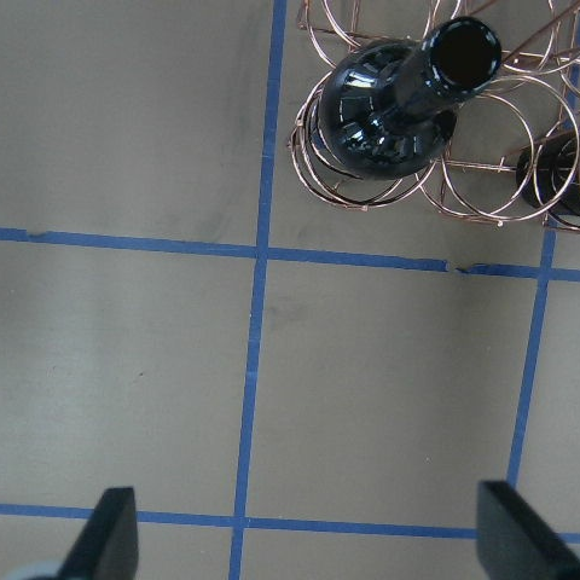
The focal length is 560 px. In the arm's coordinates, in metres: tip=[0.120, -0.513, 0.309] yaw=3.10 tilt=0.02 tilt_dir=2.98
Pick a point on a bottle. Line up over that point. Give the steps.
Bottle: pixel (392, 99)
Spot straight below the gripper: (268, 325)
Gap right in the image ~ 0.050 m
Gap up in the image ~ 0.133 m
Image right, in the arm's axes = (cos(yaw), sin(yaw)) = (cos(3.10), sin(3.10)) = (-0.999, 0.042)
Image up, in the arm's axes = (-sin(yaw), cos(yaw)) = (-0.042, -0.999)
Move = gap right * image right + gap up * image up = 0.050 * (-0.999, 0.042) + 0.133 * (-0.042, -0.999) = (-0.056, -0.131) m
Target = tip + move = (0.120, -0.513) + (-0.056, -0.131) = (0.064, -0.644) m
Length of the move = sqrt((-0.056)**2 + (-0.131)**2) = 0.142 m
Lined up to begin with (within 0.02 m)? 0.142 >= 0.02, so no
